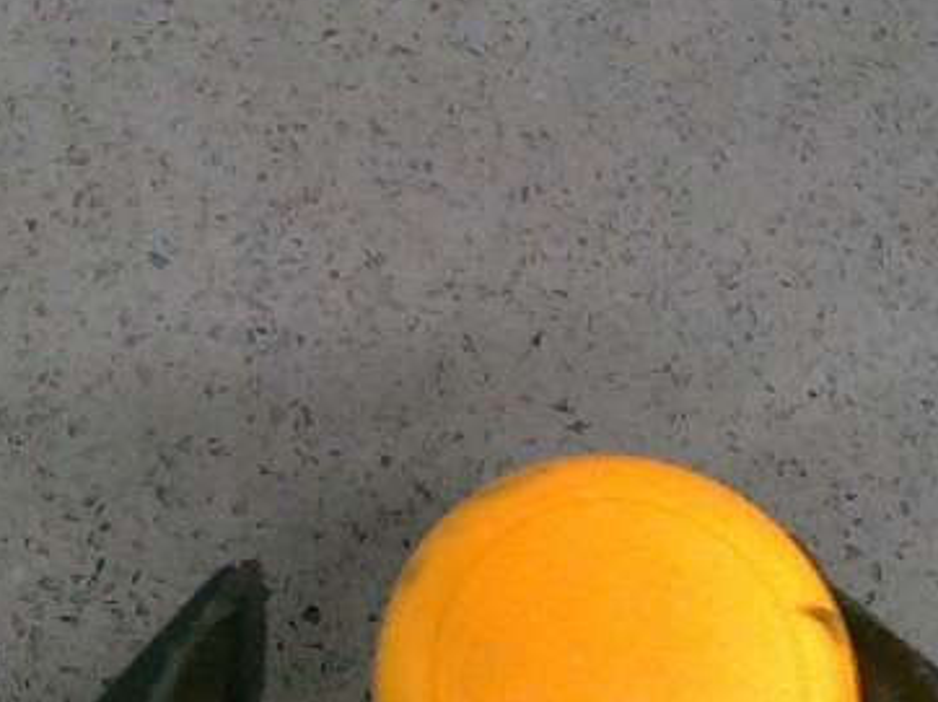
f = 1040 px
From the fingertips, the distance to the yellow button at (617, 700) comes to 0.026 metres.
